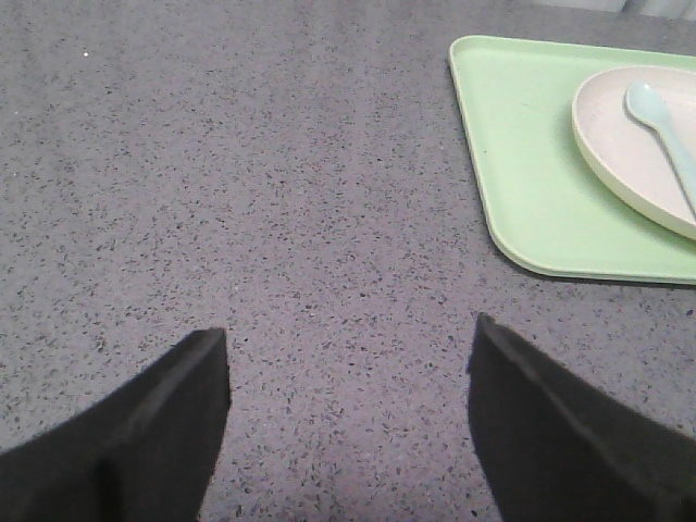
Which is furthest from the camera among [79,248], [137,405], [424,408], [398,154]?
[398,154]

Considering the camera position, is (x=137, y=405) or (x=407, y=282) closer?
(x=137, y=405)

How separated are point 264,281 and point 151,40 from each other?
262mm

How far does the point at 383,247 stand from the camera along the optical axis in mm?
319

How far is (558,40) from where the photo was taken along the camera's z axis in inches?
20.39

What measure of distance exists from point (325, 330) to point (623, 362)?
0.524 feet

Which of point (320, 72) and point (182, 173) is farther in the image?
point (320, 72)

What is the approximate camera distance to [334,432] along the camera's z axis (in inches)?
9.61

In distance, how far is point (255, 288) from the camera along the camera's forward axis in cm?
29.0

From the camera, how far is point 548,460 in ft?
0.28

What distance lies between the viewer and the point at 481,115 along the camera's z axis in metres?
0.42

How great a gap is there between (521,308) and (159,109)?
0.916 ft

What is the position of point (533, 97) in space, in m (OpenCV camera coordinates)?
(0.152, -0.115, 0.442)

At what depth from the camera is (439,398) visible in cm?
26.0

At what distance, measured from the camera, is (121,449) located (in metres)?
0.07

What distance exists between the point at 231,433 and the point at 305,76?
29.0 cm

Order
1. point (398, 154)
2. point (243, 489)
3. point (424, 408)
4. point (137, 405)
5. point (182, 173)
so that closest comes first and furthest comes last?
point (137, 405), point (243, 489), point (424, 408), point (182, 173), point (398, 154)

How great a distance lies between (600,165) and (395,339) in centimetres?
18.7

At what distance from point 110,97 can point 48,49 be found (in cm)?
8.2

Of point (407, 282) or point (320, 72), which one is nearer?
point (407, 282)

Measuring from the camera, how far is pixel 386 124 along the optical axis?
0.40m

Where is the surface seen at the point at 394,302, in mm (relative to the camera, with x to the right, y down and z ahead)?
(25, 36, 294)

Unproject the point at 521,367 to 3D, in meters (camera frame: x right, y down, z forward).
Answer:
(0.030, 0.023, 0.094)
